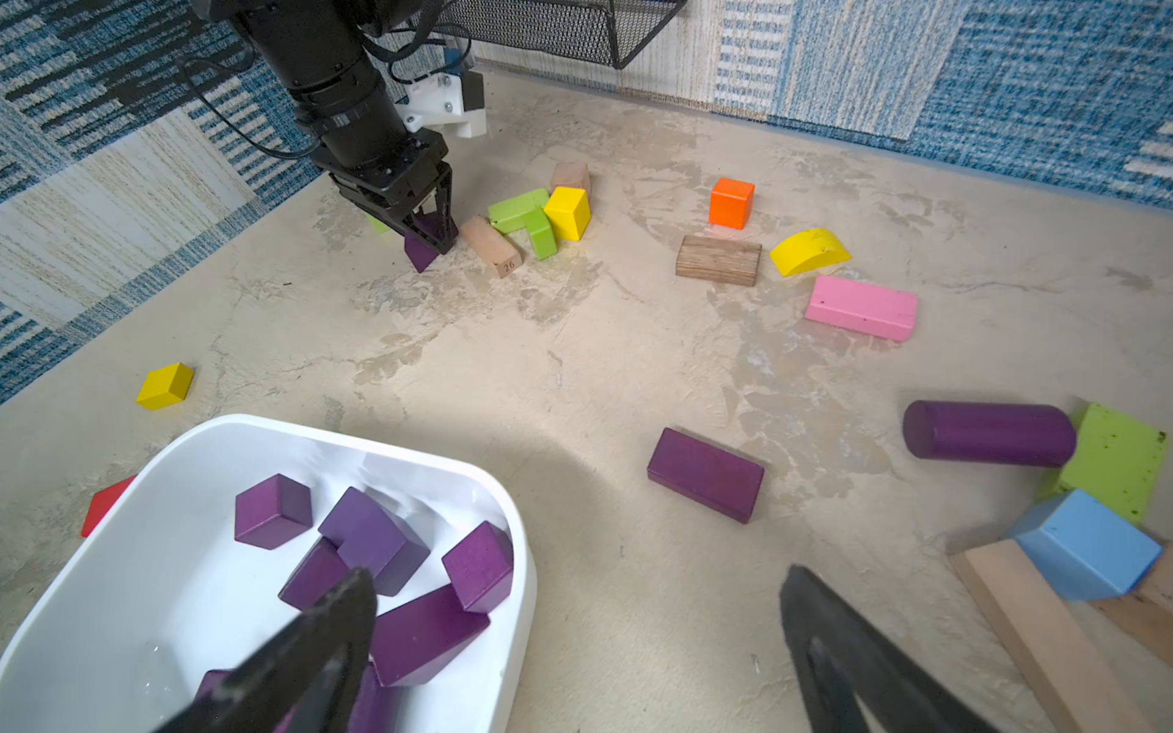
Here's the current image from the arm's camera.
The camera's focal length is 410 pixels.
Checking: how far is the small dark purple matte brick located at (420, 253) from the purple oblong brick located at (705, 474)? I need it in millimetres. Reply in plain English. The distance from the small dark purple matte brick located at (420, 253) to the purple oblong brick located at (705, 474) is 305 millimetres.
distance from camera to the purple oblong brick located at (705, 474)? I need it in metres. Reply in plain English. From the lens, the purple oblong brick located at (705, 474) is about 0.234 metres away.
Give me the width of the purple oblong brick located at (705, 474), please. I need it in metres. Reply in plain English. The true width of the purple oblong brick located at (705, 474) is 0.033 metres.
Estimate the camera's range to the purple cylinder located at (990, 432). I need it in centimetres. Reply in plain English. In camera coordinates, the purple cylinder located at (990, 432) has a depth of 20.8 centimetres.
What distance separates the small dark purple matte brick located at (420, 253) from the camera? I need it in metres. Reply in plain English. The distance between the lens and the small dark purple matte brick located at (420, 253) is 0.382 metres.
